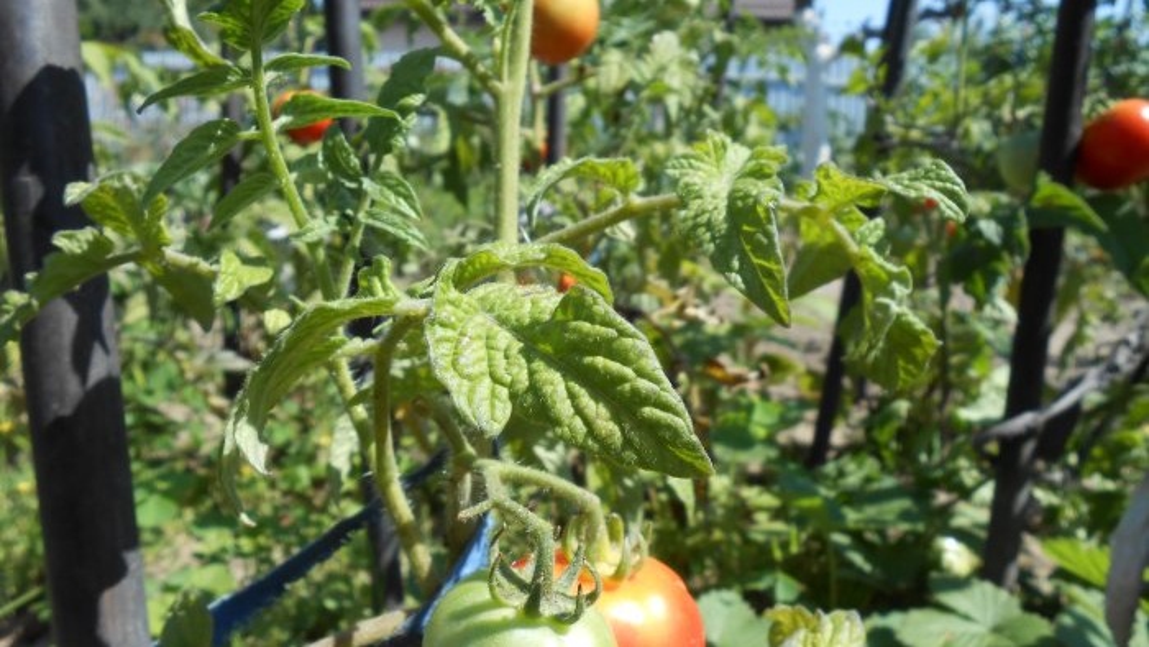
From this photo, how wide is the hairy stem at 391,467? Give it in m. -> 0.006 meters
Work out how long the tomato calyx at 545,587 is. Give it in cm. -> 3.0 centimeters
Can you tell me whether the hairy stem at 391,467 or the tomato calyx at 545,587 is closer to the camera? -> the tomato calyx
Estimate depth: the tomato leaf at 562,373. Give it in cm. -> 39.9 centimeters
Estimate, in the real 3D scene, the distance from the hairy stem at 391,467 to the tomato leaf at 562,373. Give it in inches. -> 5.6 inches
